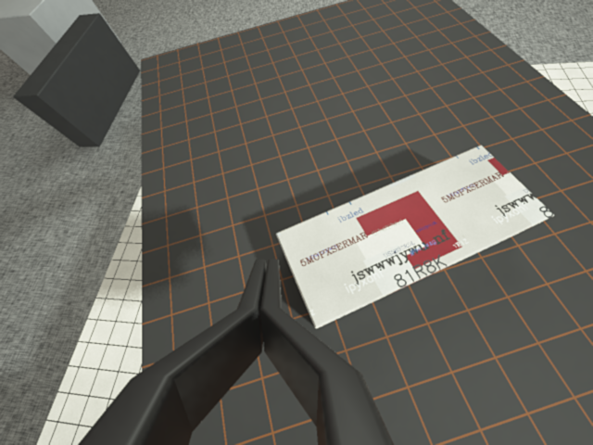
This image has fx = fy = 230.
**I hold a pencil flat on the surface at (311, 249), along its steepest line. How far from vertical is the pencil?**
90°

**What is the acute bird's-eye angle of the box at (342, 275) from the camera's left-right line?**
23°

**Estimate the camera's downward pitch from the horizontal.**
65°

